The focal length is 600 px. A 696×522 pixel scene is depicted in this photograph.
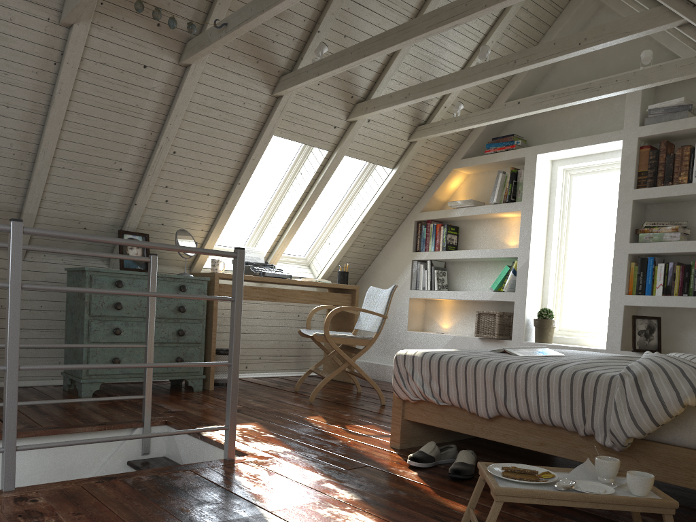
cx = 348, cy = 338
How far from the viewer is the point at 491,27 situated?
392 cm

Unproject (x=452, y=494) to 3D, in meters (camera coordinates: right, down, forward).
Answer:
(0.36, 0.54, 2.05)

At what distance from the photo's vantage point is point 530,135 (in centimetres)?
447

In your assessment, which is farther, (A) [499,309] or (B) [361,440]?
(A) [499,309]

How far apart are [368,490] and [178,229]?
2759mm

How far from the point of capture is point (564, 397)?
202cm

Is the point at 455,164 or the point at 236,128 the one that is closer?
the point at 236,128

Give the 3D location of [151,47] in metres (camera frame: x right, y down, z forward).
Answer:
(-1.02, -1.51, 3.09)

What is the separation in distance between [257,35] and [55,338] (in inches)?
89.6

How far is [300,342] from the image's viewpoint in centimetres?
524

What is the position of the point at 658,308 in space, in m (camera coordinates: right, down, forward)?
(1.96, -0.19, 3.77)

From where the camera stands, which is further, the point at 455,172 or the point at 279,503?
the point at 455,172

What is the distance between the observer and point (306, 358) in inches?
208

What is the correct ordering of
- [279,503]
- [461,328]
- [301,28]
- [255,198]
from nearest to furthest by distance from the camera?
[279,503], [301,28], [255,198], [461,328]

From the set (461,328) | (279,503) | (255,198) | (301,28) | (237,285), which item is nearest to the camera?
(279,503)

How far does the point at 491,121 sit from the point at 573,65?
92cm

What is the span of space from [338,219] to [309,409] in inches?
81.3

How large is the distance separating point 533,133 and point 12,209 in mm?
3562

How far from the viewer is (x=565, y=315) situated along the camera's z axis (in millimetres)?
4420

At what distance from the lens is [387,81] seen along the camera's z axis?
3.86 meters

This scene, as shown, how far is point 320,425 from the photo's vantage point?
3.11 metres

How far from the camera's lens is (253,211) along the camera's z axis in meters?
4.68

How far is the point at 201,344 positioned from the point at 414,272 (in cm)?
198
